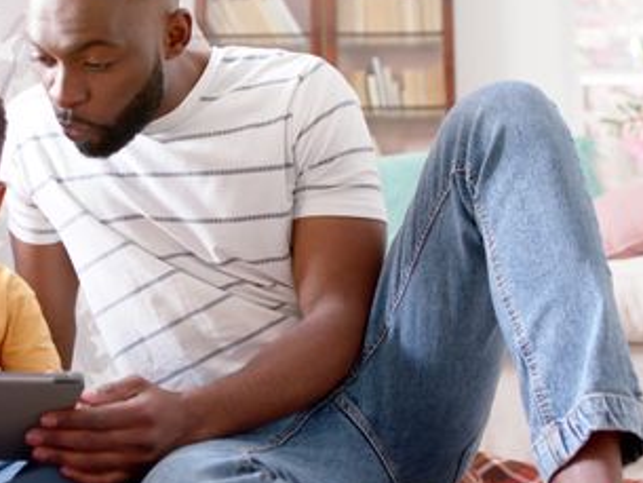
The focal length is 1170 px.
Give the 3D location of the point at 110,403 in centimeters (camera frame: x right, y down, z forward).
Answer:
(-17, 13, 95)

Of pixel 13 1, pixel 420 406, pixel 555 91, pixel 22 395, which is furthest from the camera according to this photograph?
pixel 555 91

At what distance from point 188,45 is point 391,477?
484 mm

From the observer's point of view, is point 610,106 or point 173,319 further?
point 610,106

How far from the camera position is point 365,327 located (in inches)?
42.1

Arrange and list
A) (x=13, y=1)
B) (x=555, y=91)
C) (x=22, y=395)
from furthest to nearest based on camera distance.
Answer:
(x=555, y=91), (x=13, y=1), (x=22, y=395)

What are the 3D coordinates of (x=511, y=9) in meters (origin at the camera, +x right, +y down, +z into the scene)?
(0.65, -0.80, 4.15)

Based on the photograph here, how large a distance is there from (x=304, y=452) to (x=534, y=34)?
3.37 m

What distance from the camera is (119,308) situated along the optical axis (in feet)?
3.75

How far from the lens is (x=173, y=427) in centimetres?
96

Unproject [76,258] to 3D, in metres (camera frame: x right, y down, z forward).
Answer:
(-0.25, 0.02, 1.17)

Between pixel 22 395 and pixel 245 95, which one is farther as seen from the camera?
pixel 245 95

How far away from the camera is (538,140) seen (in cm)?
93

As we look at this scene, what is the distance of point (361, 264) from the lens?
109 cm

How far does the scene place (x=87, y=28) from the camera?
3.45 ft

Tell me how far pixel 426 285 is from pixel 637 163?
3.21 meters

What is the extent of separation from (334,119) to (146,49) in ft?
0.62

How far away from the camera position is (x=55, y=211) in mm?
1178

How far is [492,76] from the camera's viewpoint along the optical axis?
4138 millimetres

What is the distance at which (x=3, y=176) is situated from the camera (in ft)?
4.09

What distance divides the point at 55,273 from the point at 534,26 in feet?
10.5

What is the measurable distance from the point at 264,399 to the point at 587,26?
3.58 meters

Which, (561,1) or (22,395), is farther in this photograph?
(561,1)
